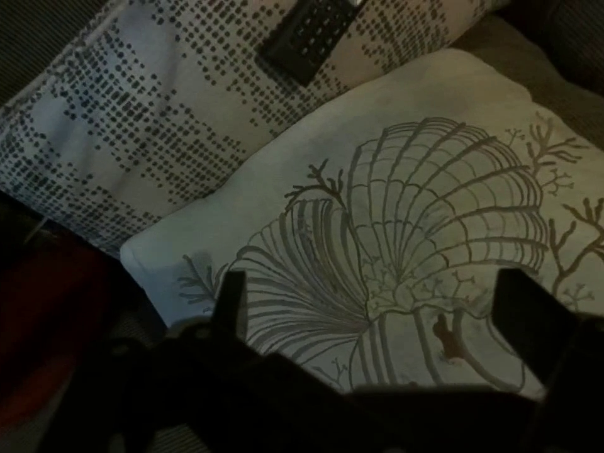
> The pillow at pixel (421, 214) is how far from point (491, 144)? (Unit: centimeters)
They're about 8.4 centimeters apart.
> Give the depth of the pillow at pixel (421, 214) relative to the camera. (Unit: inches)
Approximately 14.5 inches.
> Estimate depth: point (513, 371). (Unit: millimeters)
Estimated at 308 millimeters.
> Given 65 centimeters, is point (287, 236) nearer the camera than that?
yes
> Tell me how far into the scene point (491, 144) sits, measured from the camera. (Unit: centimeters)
Somewhere near 38.2 centimeters.
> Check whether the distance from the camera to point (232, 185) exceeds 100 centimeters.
no
